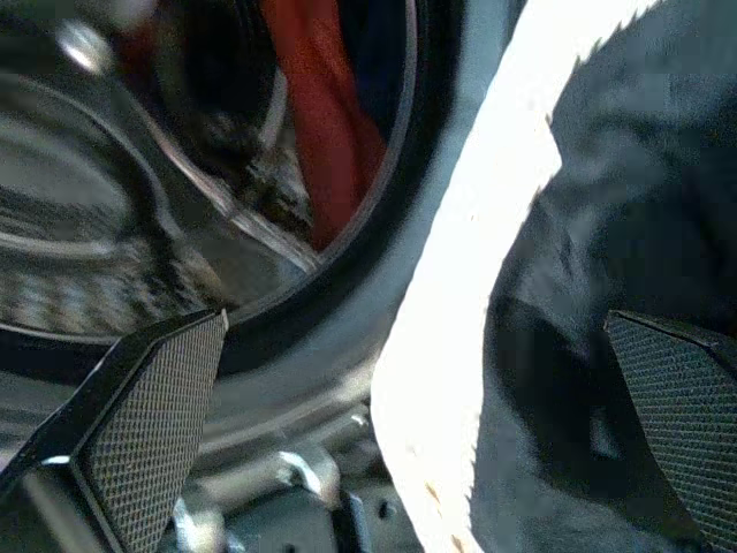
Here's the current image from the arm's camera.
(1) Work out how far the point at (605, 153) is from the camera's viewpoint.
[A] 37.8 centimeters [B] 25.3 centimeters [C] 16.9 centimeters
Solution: C
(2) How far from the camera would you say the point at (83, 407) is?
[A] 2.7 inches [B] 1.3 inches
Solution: A
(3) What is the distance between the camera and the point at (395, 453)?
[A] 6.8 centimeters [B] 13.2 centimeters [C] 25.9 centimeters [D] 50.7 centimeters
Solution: C
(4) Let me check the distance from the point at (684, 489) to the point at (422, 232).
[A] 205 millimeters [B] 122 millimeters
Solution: A
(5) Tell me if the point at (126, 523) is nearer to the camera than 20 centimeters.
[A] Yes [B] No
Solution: A
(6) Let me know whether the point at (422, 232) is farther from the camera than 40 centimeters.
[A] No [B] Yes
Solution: A
